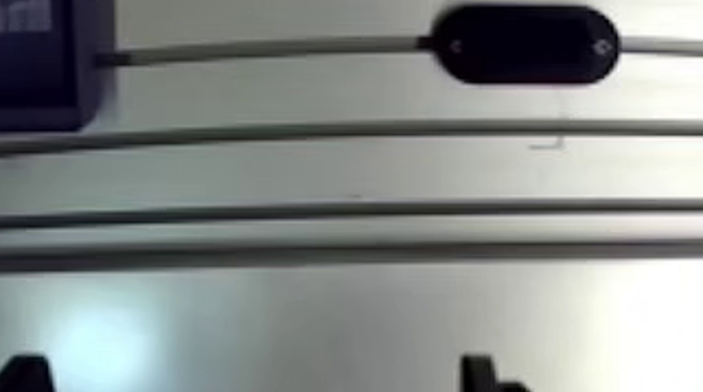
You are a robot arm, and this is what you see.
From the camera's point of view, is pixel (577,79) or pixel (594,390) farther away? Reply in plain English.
Looking at pixel (594,390) and pixel (577,79), the one further back is pixel (594,390).
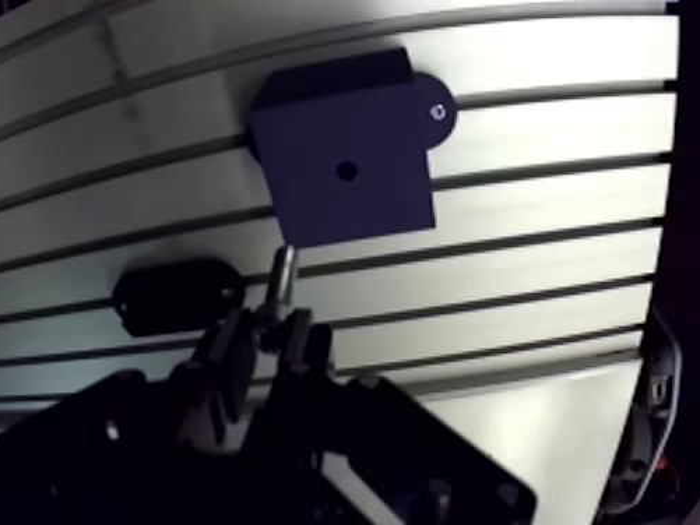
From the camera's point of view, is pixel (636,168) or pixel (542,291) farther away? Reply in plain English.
Looking at pixel (542,291) and pixel (636,168), the one further back is pixel (542,291).
